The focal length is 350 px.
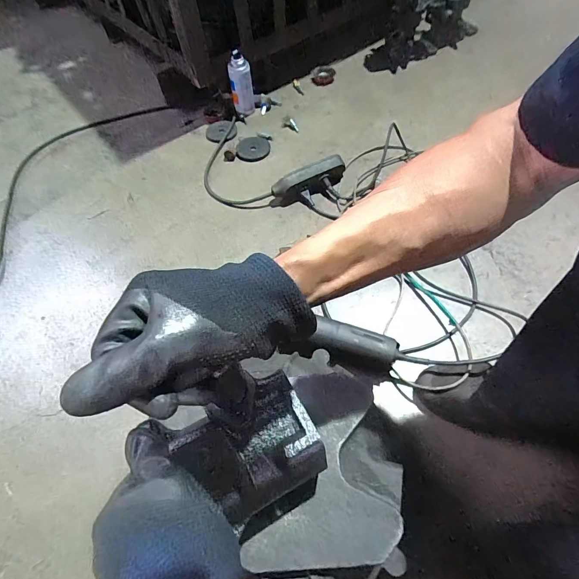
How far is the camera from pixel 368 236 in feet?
0.797

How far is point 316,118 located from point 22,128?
0.909m

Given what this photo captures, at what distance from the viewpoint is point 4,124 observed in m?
1.090

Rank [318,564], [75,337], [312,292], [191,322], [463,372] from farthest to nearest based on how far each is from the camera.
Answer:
[75,337]
[463,372]
[318,564]
[312,292]
[191,322]

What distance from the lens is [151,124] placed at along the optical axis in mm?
1024

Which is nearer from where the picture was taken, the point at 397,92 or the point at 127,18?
the point at 397,92

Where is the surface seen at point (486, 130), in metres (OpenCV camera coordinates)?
(0.150, -0.121, 0.261)

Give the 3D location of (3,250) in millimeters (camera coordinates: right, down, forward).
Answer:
(-649, -88, 796)

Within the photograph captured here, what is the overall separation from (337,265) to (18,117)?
1.357 meters

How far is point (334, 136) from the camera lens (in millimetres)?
930

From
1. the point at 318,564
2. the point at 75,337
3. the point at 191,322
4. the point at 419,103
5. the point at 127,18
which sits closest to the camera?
the point at 191,322

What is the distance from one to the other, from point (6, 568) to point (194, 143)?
37.58 inches

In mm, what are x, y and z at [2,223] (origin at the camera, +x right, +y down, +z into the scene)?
(-684, -157, 834)

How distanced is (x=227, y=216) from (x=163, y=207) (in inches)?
6.16

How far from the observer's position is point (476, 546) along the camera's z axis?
0.474 m

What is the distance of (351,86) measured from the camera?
3.512ft

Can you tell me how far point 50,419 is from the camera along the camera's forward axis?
0.585m

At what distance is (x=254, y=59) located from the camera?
3.275 feet

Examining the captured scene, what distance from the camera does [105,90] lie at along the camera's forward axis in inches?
52.95

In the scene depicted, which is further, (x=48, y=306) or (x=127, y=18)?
(x=127, y=18)

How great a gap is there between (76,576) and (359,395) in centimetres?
45.0

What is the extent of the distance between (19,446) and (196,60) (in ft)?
3.074

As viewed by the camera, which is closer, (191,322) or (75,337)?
(191,322)
